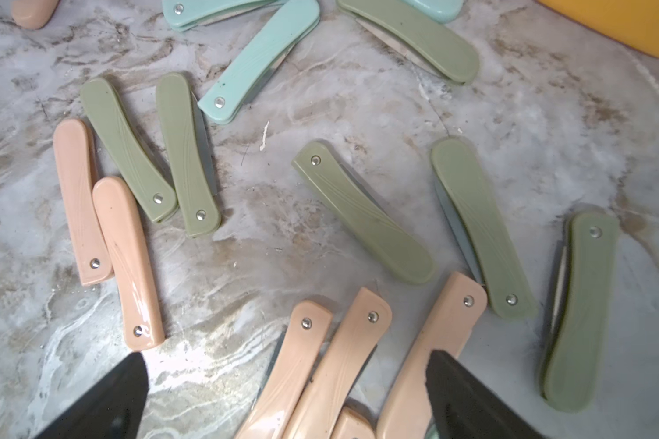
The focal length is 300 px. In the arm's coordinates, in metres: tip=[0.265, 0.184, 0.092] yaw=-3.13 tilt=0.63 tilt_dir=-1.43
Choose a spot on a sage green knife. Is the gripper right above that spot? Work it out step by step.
Sage green knife: at (153, 192)
Spot straight below the gripper: (302, 318)
Gap right in the picture: about -0.090 m
Gap up in the picture: about 0.067 m
Picture right, in the arm's axes = (cos(yaw), sin(yaw)) = (cos(-3.13), sin(-3.13)) = (-1.000, -0.012)
Picture up, in the arm's axes = (-sin(yaw), cos(yaw)) = (0.012, -1.000)
Move = gap right * picture right + gap up * picture up = -0.090 * (-1.000, -0.012) + 0.067 * (0.012, -1.000) = (0.091, -0.066) m
New position = tip + move = (0.265, 0.184) + (0.091, -0.066) = (0.356, 0.118) m
Length of the move = sqrt(0.091^2 + (-0.066)^2) = 0.112 m
Lined up (within 0.02 m)? 0.112 >= 0.02, so no
